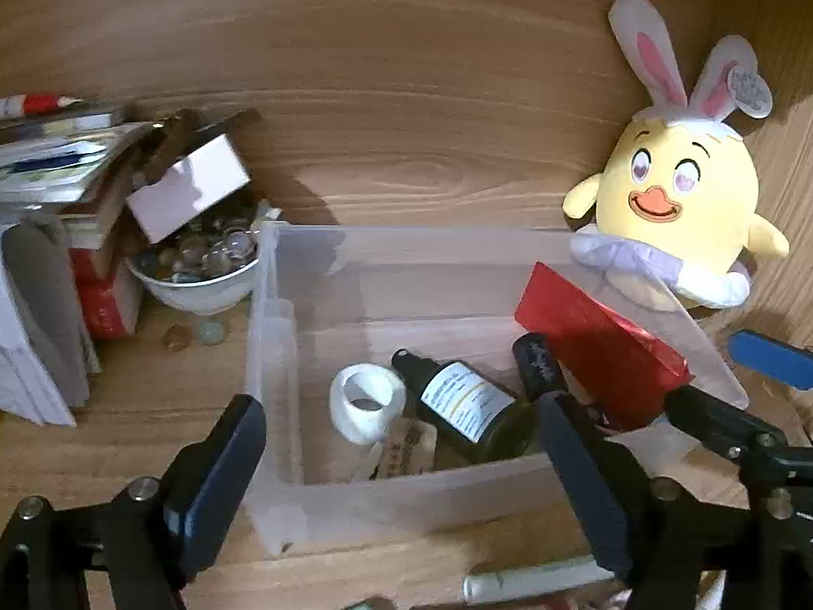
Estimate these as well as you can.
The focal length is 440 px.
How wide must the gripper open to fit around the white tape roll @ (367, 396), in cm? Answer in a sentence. To grasp the white tape roll @ (367, 396), the gripper must open about 3.7 cm.
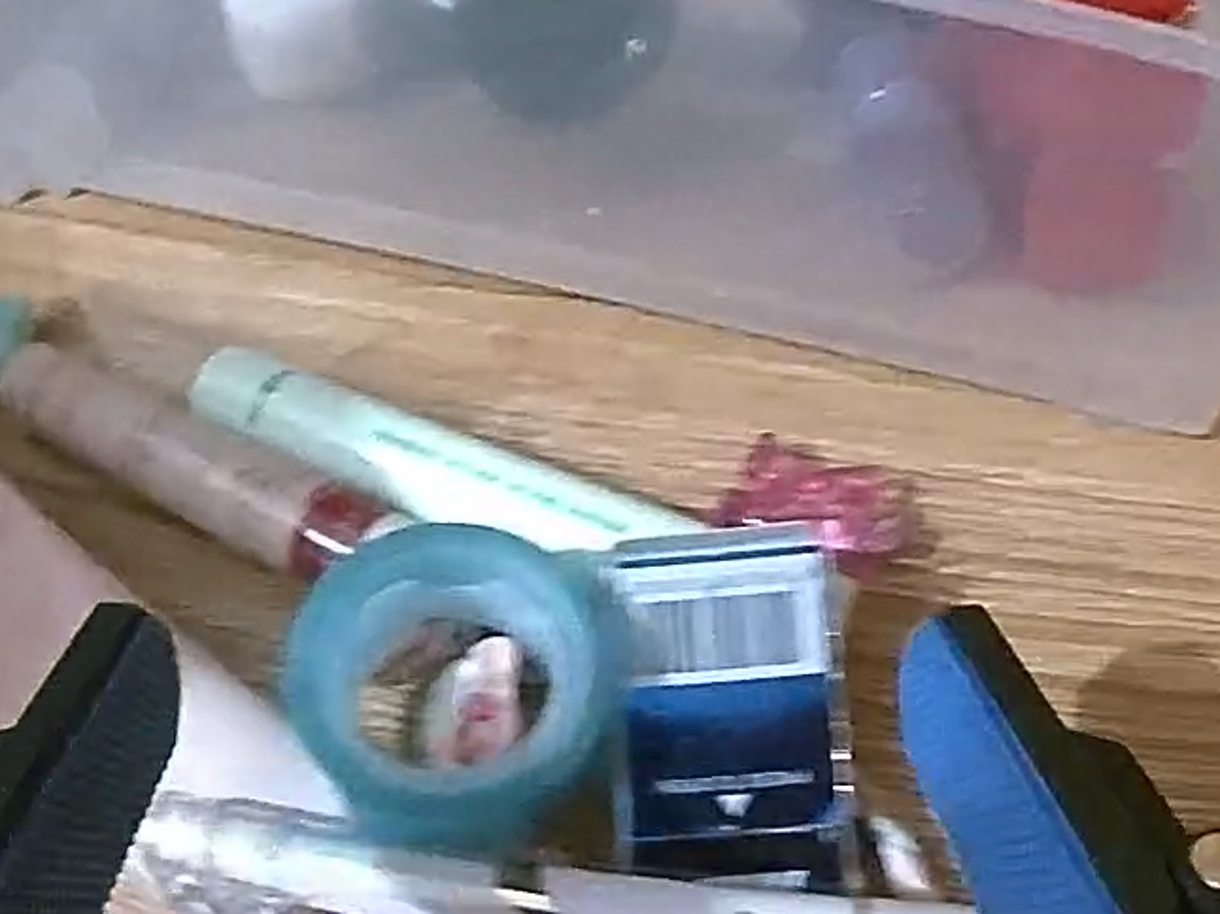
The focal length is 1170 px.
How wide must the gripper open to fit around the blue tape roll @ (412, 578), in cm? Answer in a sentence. To grasp the blue tape roll @ (412, 578), the gripper must open about 4.1 cm.
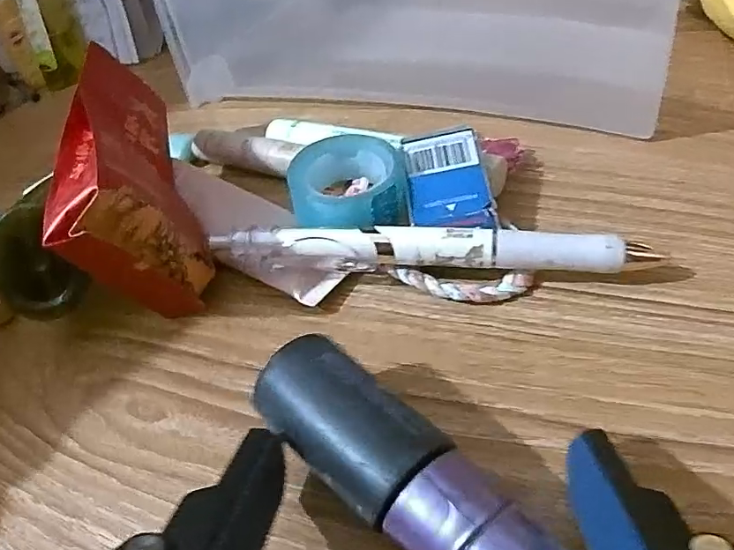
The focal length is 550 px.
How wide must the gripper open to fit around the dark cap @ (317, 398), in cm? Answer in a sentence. To grasp the dark cap @ (317, 398), the gripper must open about 2.3 cm.
